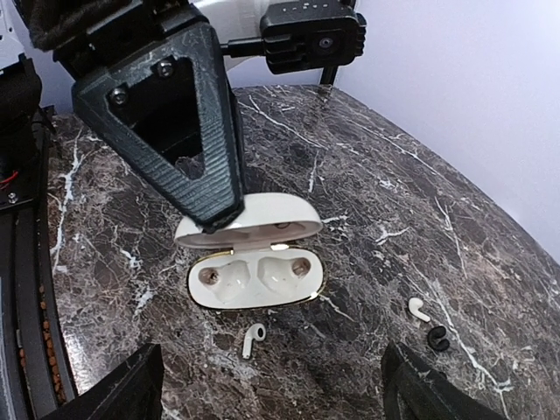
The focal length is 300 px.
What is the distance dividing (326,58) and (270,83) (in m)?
0.655

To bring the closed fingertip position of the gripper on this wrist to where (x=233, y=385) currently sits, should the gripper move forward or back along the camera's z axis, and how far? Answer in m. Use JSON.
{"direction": "forward", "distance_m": 0.107}

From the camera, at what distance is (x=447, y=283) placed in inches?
12.38

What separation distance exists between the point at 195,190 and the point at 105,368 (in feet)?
0.618

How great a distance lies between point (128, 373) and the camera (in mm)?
71

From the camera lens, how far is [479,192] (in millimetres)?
508

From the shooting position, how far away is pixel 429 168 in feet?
1.717

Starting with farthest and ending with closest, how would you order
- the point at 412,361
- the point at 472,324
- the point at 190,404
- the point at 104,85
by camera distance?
the point at 472,324, the point at 190,404, the point at 104,85, the point at 412,361

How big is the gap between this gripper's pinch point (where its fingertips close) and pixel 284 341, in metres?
0.154

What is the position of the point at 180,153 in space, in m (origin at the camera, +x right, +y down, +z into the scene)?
(-0.045, -0.029, 0.143)

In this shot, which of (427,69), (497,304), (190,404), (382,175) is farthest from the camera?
(427,69)

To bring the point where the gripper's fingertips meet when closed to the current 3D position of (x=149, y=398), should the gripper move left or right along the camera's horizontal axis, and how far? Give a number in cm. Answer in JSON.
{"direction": "left", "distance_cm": 4.1}

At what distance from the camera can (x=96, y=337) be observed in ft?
0.661

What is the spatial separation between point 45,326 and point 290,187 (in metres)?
0.325

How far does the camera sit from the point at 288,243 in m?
0.113

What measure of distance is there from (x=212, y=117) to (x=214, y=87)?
0.013 metres

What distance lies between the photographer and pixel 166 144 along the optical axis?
136 mm

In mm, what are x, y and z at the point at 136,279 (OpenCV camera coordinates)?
(-124, 63, 251)

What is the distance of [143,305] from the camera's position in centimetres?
23.4

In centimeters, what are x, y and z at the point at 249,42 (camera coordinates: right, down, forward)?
(-1.1, -8.6, 13.7)

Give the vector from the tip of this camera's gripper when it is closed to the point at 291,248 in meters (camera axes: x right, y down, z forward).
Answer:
(0.007, -0.038, 0.018)

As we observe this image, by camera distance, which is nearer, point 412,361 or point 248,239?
point 412,361

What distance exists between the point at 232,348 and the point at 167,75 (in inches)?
7.99

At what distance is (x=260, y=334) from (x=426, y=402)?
18.3 centimetres

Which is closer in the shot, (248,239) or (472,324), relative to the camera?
(248,239)

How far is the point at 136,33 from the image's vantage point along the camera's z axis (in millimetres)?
101

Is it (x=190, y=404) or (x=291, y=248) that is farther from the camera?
(x=190, y=404)
